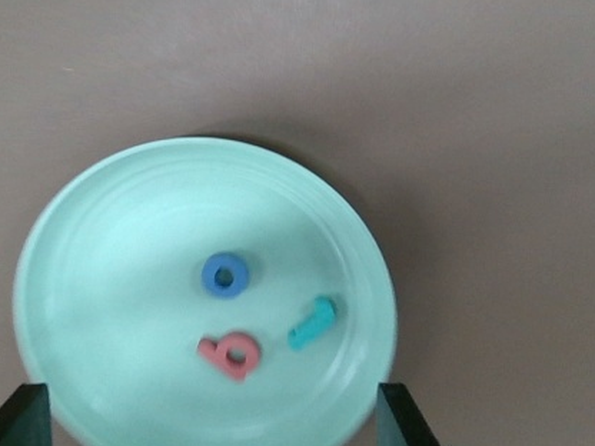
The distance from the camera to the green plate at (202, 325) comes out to 307mm.
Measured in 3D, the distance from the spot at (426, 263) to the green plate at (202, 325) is 126mm.
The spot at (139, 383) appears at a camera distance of 314mm.
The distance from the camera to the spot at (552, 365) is 322mm.
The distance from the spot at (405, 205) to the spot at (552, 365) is 124mm.
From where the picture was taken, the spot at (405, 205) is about 295mm away.
